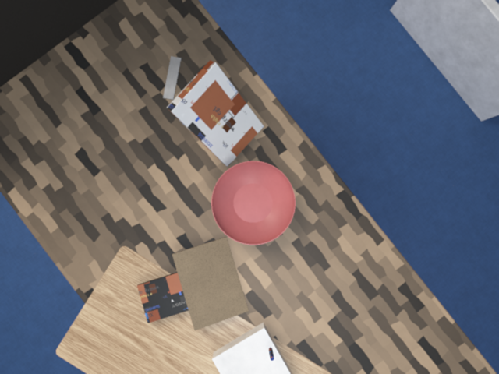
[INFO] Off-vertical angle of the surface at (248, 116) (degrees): 41 degrees
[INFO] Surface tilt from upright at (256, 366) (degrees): 90 degrees
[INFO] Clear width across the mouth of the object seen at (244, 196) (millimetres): 167 millimetres
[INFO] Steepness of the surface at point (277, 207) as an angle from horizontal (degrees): 33 degrees
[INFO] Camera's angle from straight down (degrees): 3 degrees
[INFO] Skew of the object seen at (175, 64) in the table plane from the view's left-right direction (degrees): 80 degrees
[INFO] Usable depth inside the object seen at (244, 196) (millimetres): 41 millimetres
